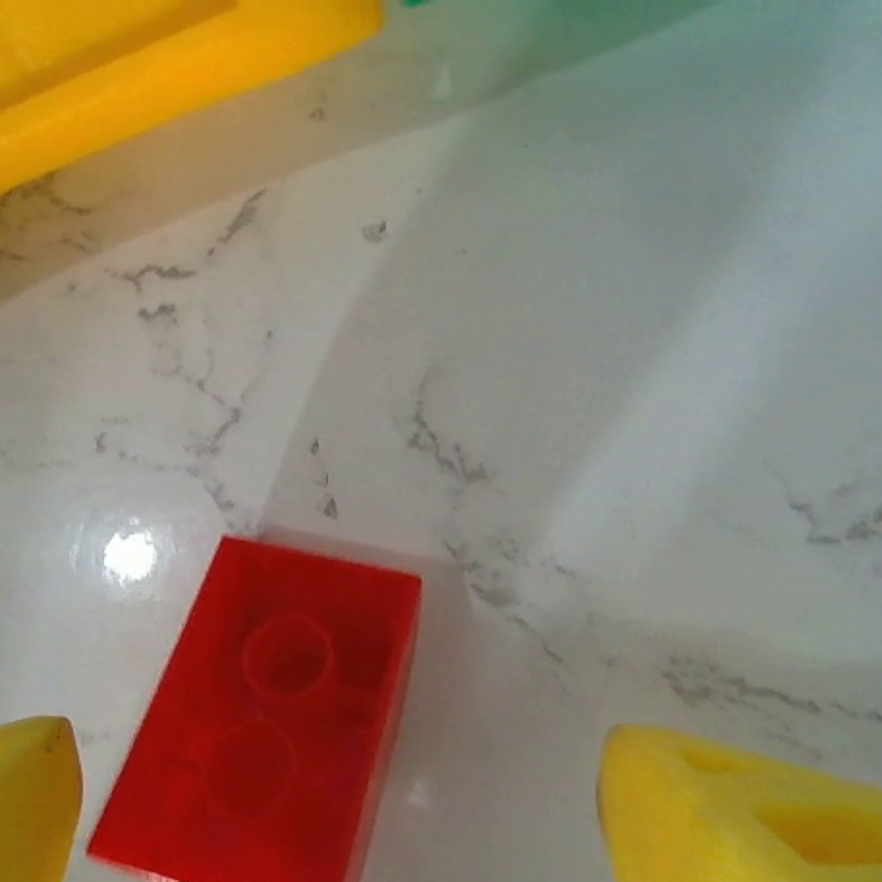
With the gripper as reference, the orange bin located at column 6, row 97 sits to the left.
Distance from the claw tips to the small red brick located at column 261, row 744 is estimated at 12 millimetres.
Aiming the end effector at the orange bin located at column 6, row 97 requires, in the camera image, a move up.
The fingertips would draw level with the orange bin located at column 6, row 97 after a forward move of 41 millimetres.
